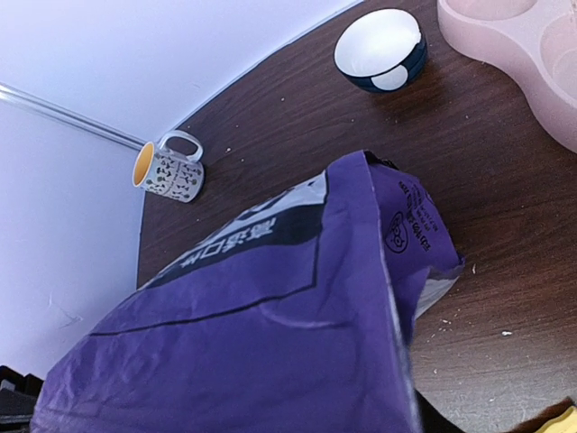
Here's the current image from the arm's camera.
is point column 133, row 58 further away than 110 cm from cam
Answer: no
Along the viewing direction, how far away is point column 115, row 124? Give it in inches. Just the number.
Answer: 29.2
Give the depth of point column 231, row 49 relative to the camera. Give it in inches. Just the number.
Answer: 22.0
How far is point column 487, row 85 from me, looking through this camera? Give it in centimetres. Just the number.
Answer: 27.3
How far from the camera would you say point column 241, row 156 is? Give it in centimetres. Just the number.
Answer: 51.7
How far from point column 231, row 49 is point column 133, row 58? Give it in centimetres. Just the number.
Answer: 21.8
